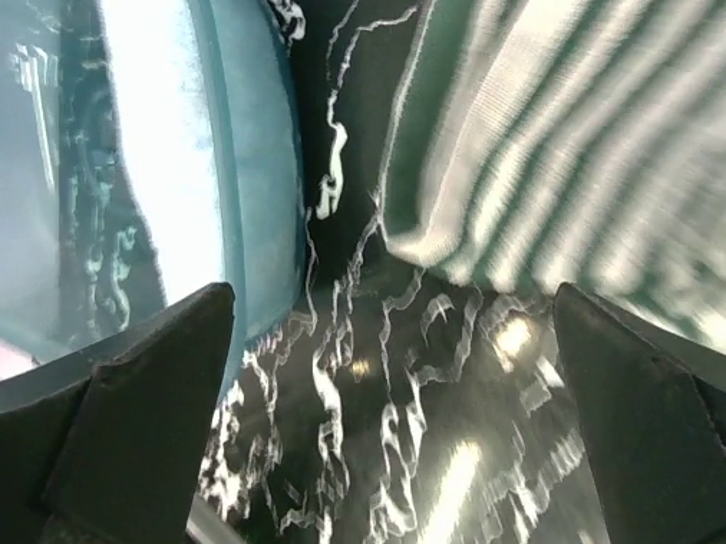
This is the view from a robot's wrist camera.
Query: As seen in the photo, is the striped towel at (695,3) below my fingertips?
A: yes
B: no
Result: B: no
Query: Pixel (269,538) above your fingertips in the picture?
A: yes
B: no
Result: B: no
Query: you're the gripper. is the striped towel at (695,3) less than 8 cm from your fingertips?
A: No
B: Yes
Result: A: No
